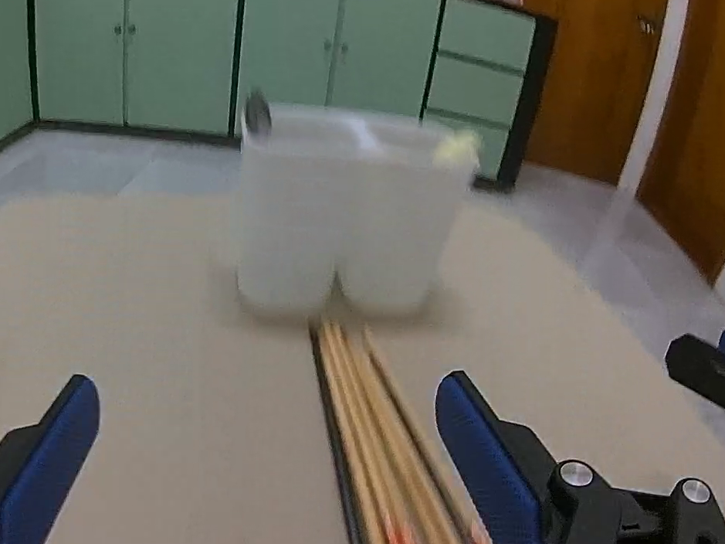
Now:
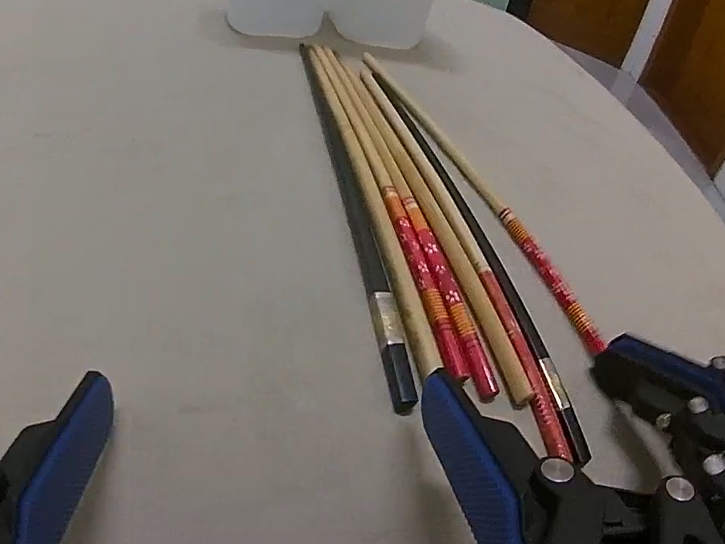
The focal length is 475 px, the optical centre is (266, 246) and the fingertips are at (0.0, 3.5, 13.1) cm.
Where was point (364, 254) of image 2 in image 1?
out of view
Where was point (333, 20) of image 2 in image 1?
[341, 280]
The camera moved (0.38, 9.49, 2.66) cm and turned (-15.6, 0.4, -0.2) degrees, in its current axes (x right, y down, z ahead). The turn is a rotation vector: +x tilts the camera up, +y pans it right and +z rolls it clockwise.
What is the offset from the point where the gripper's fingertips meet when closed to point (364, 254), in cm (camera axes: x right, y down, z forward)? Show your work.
Match in image 1: out of view, so can't triangulate
Estimated depth ≈ 16.9 cm
Right of the camera = (x - centre x) × depth / focal length = (364 - 266) × 16.9 / 475 = 3.5 cm
Down from the camera = (y - centre y) × depth / focal length = (254 - 246) × 16.9 / 475 = 0.3 cm
Offset = (right, down, depth) - fingertips = (3.5, 0.3, 16.9) - (0.0, 3.5, 13.1) = (3.5, -3.2, 3.8) cm
Between the fingers? no
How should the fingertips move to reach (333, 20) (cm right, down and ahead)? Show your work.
Match in image 1: (341, 280)
Lens distortion: too large to triangulate
Estimated depth ≈ 30.8 cm
Right of the camera ≈ 4.8 cm
Down from the camera ≈ -16.1 cm
Offset = (right, down, depth) - fingertips = (4.8, -16.1, 30.8) - (0.0, 3.5, 13.1) = (4.8, -19.6, 17.7) cm
Between the fingers? no
